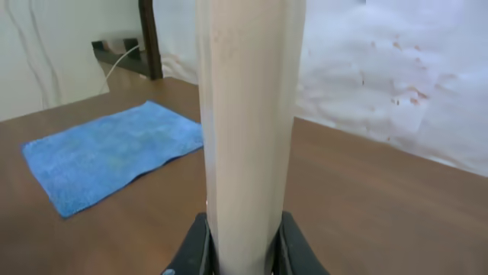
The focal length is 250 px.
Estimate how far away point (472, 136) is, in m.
0.393
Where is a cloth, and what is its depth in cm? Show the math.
Position in the image: (85, 160)
Endpoints: (40, 183), (180, 115)
Apparent size = √((180 − 40)² + (183 − 115)²) = 156 px
Actual size ≈ 30.3 cm
Distance = focal length × actual size ÷ apparent size = 250 × 30.3 ÷ 156 = 48.6 cm
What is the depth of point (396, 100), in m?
0.447
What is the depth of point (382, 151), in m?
0.466
